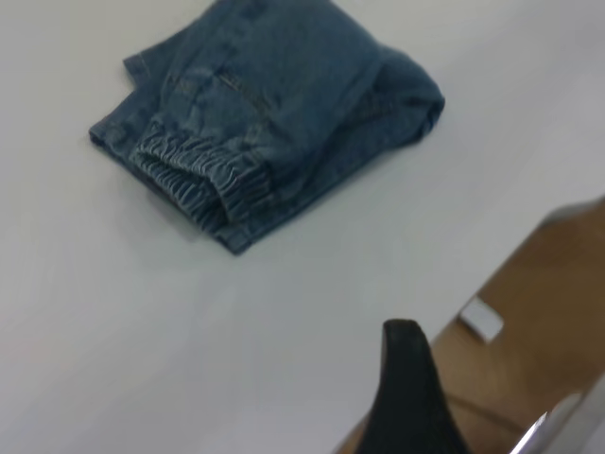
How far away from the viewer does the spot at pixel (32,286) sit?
460 millimetres
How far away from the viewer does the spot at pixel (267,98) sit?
514 millimetres
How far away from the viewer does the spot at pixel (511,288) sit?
1507 millimetres
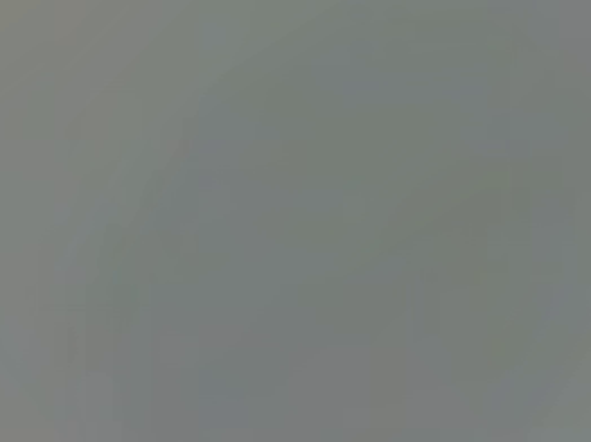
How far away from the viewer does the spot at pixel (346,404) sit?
429 millimetres
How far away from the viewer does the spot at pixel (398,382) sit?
428 millimetres
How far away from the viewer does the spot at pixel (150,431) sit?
418 millimetres
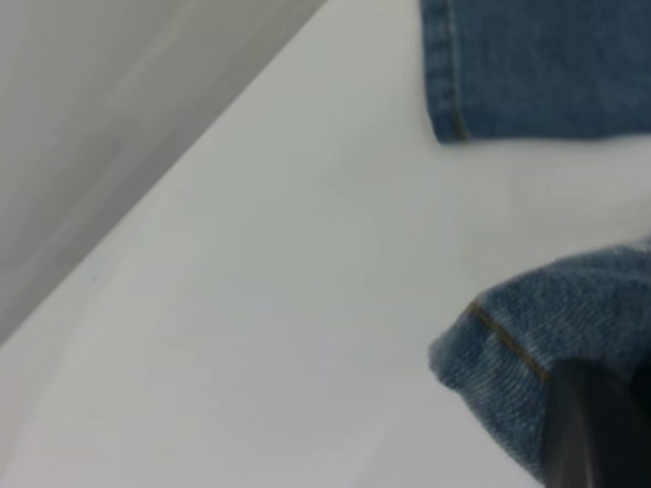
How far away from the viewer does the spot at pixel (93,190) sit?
499 millimetres
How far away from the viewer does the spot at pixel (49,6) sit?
394 millimetres
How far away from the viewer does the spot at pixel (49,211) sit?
504 millimetres
